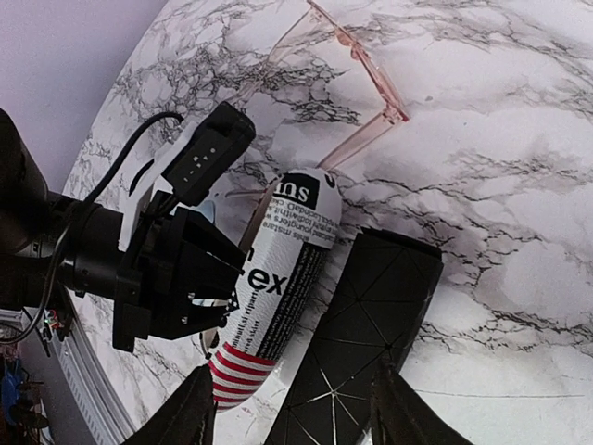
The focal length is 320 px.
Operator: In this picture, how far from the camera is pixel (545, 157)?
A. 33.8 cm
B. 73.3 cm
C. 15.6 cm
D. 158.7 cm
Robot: C.
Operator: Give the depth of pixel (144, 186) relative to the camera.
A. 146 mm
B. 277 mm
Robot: A.
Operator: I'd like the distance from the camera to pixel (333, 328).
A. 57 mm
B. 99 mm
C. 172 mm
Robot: C.
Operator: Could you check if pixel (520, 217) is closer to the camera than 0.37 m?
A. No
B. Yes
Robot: B.
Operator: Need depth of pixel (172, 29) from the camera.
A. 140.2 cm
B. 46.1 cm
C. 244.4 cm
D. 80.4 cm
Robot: B.
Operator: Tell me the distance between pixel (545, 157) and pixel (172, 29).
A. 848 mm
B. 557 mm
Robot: B.
